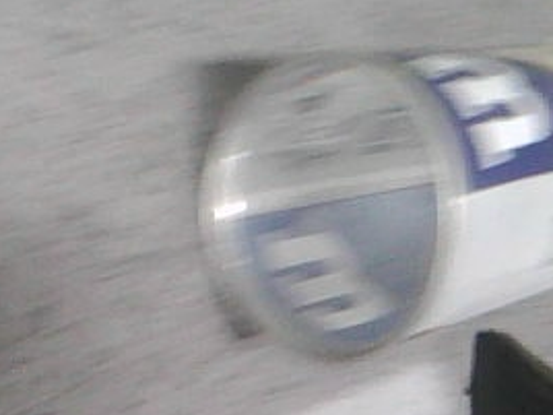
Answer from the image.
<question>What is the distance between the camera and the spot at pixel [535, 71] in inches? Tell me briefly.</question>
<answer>Maybe 10.2 in.</answer>
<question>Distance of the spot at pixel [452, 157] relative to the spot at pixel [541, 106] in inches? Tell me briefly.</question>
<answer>roughly 1.6 in</answer>
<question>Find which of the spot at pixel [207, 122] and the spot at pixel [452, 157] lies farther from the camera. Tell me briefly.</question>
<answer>It's the spot at pixel [207, 122].</answer>
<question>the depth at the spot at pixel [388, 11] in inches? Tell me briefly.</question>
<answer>Around 13.5 in.</answer>
